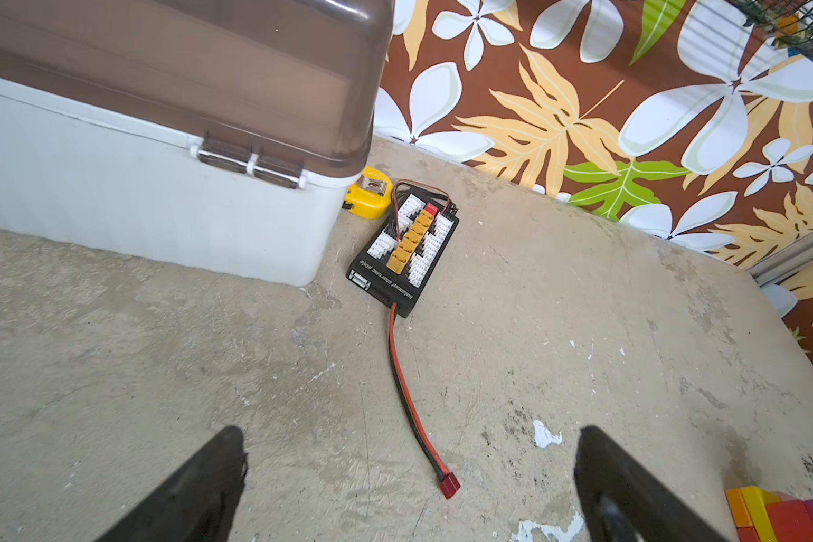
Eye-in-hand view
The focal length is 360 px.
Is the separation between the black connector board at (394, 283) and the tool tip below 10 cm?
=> No.
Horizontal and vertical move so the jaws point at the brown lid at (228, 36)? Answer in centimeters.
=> Left 7.6 cm; up 9.5 cm.
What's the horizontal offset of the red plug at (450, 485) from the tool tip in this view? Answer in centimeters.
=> Right 3.0 cm.
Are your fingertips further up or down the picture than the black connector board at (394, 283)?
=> Down.
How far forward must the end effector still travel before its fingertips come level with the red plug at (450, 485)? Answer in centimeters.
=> 9.3 cm.
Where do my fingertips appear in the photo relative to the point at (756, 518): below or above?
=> Above.
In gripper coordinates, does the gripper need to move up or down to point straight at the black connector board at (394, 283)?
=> Down.
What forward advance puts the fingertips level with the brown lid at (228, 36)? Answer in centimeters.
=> 11.4 cm.
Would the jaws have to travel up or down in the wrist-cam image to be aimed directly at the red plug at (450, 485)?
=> Down.
